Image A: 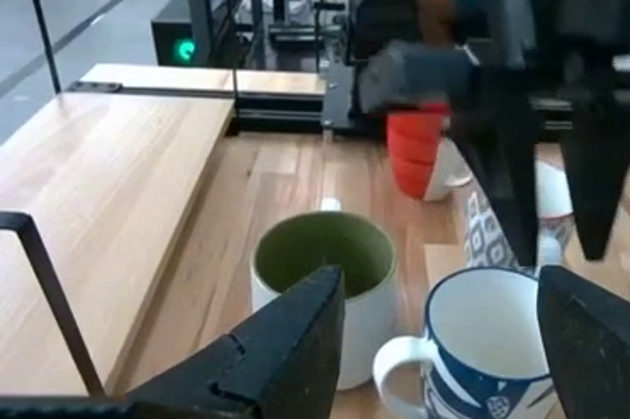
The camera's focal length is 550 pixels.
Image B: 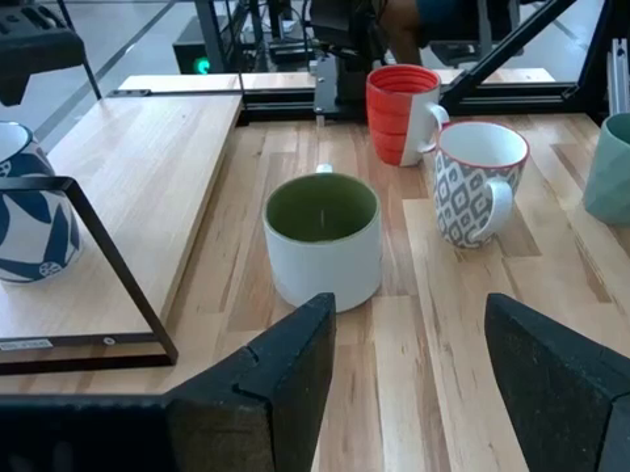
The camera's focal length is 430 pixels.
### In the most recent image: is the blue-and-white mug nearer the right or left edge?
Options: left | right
left

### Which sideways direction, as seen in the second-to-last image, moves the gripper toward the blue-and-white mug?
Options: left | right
right

